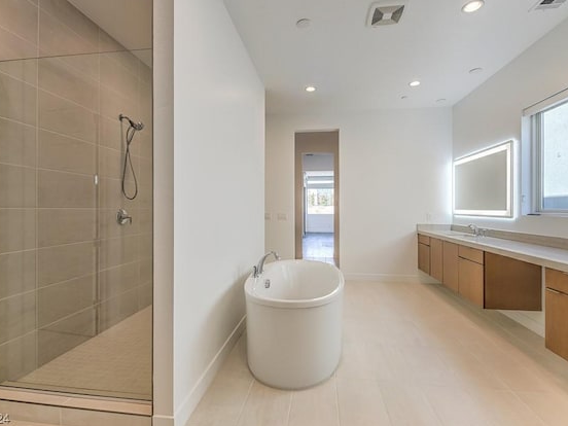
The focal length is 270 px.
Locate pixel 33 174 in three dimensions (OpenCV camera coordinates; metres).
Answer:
(-1.72, -0.26, 1.81)

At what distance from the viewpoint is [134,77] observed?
6.99 feet

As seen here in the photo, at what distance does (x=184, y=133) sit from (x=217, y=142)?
0.47 metres

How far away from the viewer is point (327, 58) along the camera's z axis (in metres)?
2.71

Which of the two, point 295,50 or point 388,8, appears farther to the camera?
point 295,50

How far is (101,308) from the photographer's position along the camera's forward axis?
2232 mm

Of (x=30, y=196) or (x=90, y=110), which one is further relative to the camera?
(x=90, y=110)

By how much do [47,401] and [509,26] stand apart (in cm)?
411

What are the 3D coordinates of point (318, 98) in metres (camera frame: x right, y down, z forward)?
(0.48, -1.60, 3.73)

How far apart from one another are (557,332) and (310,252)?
5190mm

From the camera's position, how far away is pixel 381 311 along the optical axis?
118 inches

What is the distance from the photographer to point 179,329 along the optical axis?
4.52 feet

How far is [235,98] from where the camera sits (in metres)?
2.29

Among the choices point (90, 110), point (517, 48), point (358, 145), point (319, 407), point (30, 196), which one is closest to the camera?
point (319, 407)

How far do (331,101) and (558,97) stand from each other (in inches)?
92.6

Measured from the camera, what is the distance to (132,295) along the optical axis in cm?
222

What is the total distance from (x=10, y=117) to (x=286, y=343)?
2.21 m

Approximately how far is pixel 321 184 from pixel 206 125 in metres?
9.45

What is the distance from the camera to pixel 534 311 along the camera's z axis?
243 cm

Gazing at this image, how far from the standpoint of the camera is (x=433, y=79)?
3185 mm

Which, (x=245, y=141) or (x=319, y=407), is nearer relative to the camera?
(x=319, y=407)

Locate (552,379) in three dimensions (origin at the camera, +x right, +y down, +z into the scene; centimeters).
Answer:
(177, 110, 180)

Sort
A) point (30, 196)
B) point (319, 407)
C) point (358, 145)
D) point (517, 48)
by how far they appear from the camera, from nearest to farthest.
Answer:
point (319, 407), point (30, 196), point (517, 48), point (358, 145)
